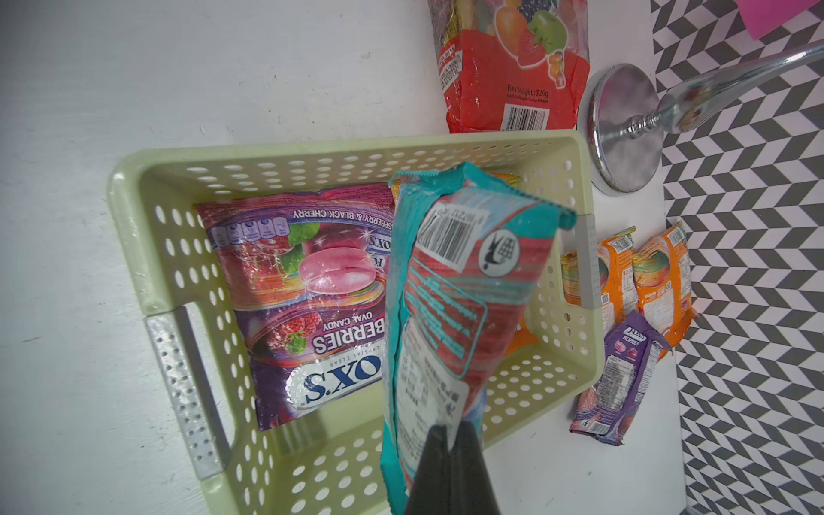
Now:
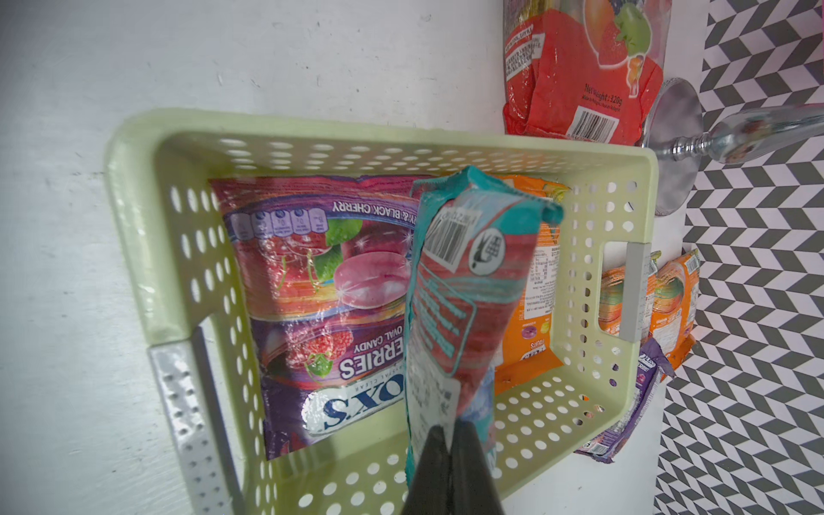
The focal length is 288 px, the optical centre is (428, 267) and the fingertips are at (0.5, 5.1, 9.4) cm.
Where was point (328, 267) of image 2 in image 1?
[293, 262]
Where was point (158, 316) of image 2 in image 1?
[149, 294]
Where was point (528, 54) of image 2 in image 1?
[455, 68]
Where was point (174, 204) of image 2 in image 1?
[159, 217]
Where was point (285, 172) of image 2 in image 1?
[255, 193]
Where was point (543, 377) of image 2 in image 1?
[522, 355]
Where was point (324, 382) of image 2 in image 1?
[302, 358]
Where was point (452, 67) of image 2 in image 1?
[394, 91]
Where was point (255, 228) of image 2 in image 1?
[230, 236]
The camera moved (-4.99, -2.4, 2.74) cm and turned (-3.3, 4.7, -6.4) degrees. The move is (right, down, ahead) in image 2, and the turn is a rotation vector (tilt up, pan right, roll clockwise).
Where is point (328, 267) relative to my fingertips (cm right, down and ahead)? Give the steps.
In image 1: (293, 262)
Lens distortion: small
Without the rotation = (293, 262) rotated by (3.3, -4.7, 6.4) degrees = (265, 228)
Shift in x = 265 - 328 = -63 px
Pixels from centre = 265 - 428 = -163 px
Depth = (focal length * move right - pixels from centre * move ahead) / shift = (288 * (-4.99) - (-163) * 2.74) / (-63) = (-1437.12 - (-446.62)) / (-63) = -990.5 / (-63) = 15.7 cm
Right of the camera = (x - centre x) * depth / focal length = (328 - 428) * 15.7 / 288 = -5.5 cm
Down from the camera = (y - centre y) * depth / focal length = (267 - 267) * 15.7 / 288 = 0.0 cm
Offset = (right, down, depth) - fingertips = (-5.5, 0.0, 15.7) - (0.5, 5.1, 9.4) = (-6.0, -5.1, 6.3) cm
Would closing now pinch that exact spot? no
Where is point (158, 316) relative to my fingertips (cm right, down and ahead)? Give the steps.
In image 1: (149, 294)
Lens distortion: small
Without the rotation = (149, 294) rotated by (3.3, -4.7, 6.4) degrees = (99, 244)
Shift in y = 244 - 316 = -72 px
Pixels from centre = 244 - 267 = -23 px
Depth = (focal length * move down - pixels from centre * move ahead) / shift = (288 * (-2.4) - (-23) * 2.74) / (-72) = (-691.2 - (-63.02)) / (-72) = -628.18 / (-72) = 8.7 cm
Right of the camera = (x - centre x) * depth / focal length = (158 - 428) * 8.7 / 288 = -8.2 cm
Down from the camera = (y - centre y) * depth / focal length = (316 - 267) * 8.7 / 288 = 1.5 cm
Offset = (right, down, depth) - fingertips = (-8.2, 1.5, 8.7) - (0.5, 5.1, 9.4) = (-8.7, -3.6, -0.7) cm
Would closing now pinch that exact spot? no
